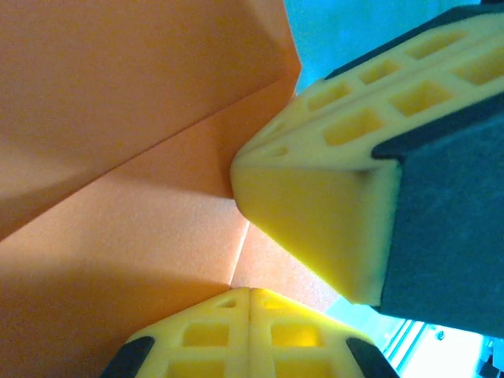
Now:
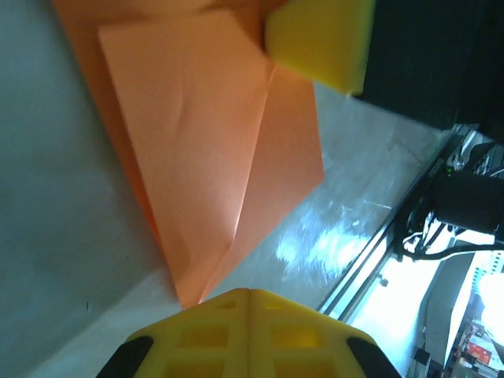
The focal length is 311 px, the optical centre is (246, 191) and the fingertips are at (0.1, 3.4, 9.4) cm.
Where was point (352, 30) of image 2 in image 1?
[364, 240]
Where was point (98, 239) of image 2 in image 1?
out of view
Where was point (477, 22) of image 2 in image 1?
out of view
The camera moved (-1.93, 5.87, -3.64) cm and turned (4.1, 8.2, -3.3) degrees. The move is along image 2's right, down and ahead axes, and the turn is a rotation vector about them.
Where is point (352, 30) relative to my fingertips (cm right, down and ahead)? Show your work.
In image 1: (364, 240)
Lens distortion: small
Corrected for the turn = (364, 240) rotated by (-4.1, -8.2, 3.3) degrees = (313, 266)
Parallax in y = 266 - 30 = 236 px
Pixels from centre = 266 - 191 = 75 px
Depth = (focal length * move down - pixels from centre * move ahead) / parallax = (311 * 5.87 - 75 * (-3.64)) / 236 = (1825.57 - (-273)) / 236 = 2098.57 / 236 = 8.9 cm
Right of the camera = (x - centre x) * depth / focal length = (352 - 246) * 8.9 / 311 = 3.0 cm
Down from the camera = (y - centre y) * depth / focal length = (30 - 191) * 8.9 / 311 = -4.6 cm
Offset = (right, down, depth) - fingertips = (3.0, -4.6, 8.9) - (0.1, 3.4, 9.4) = (2.9, -8.0, -0.5) cm
Between the fingers? no
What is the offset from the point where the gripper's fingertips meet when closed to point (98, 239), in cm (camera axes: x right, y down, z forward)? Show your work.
In image 1: out of view, so can't triangulate
Depth ~ 8.7 cm
Right of the camera = (x - centre x) * depth / focal length = (98 - 246) * 8.7 / 311 = -4.1 cm
Down from the camera = (y - centre y) * depth / focal length = (239 - 191) * 8.7 / 311 = 1.3 cm
Offset = (right, down, depth) - fingertips = (-4.1, 1.3, 8.7) - (0.1, 3.4, 9.4) = (-4.2, -2.1, -0.7) cm
Between the fingers? no
